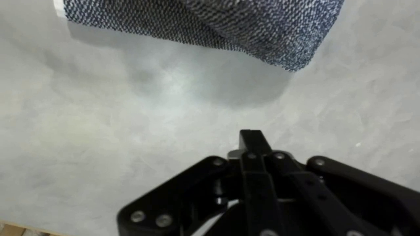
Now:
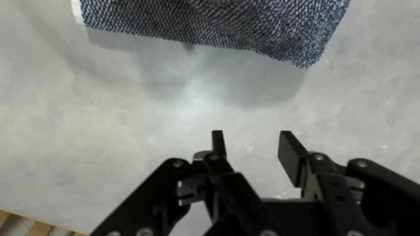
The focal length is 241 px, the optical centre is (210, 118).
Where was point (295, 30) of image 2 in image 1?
[290, 38]
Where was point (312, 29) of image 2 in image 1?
[306, 36]
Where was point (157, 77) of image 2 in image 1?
[144, 76]
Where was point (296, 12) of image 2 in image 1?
[292, 19]
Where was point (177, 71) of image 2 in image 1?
[164, 70]
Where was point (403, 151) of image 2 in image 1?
[374, 148]
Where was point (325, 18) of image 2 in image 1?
[318, 25]
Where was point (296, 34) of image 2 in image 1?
[291, 42]
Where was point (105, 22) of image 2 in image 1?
[90, 17]
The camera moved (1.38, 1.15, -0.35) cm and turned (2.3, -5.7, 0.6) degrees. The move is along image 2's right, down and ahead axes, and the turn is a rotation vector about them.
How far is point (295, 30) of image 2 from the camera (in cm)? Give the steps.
In image 1: (290, 38)
Lens distortion: small
With the camera's turn undone = (290, 38) rotated by (-2.3, 5.7, -0.6) degrees = (316, 45)
Shift in x = 316 - 295 = 21 px
Pixels from centre = 316 - 210 = 106 px
Depth = (focal length * move right - pixels from centre * move ahead) / shift = (241 * 1.38 - 106 * (-0.35)) / 21 = (332.58 - (-37.1)) / 21 = 369.68 / 21 = 17.6 cm
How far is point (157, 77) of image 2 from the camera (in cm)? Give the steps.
In image 1: (144, 76)
Lens distortion: small
With the camera's turn undone = (144, 76) rotated by (-2.3, 5.7, -0.6) degrees = (169, 87)
Shift in x = 169 - 157 = 12 px
Pixels from centre = 169 - 210 = -41 px
Depth = (focal length * move right - pixels from centre * move ahead) / shift = (241 * 1.38 - (-41) * (-0.35)) / 12 = (332.58 - 14.35) / 12 = 318.23 / 12 = 26.5 cm
